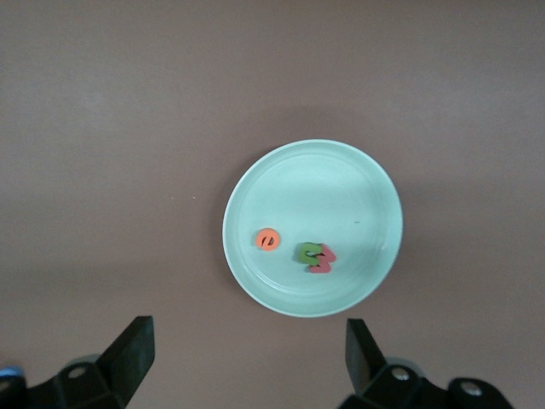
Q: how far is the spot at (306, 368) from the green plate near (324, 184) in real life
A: 23.5 cm
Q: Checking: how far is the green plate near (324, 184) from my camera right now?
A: 36.8 cm
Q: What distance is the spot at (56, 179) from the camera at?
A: 34.3 cm
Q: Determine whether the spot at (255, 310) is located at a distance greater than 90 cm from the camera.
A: no
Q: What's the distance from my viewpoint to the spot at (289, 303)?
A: 37.9 cm
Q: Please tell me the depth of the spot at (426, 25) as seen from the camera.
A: 35.4 cm
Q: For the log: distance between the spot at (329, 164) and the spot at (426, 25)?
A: 18.3 cm
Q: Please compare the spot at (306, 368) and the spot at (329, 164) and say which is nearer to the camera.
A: the spot at (329, 164)
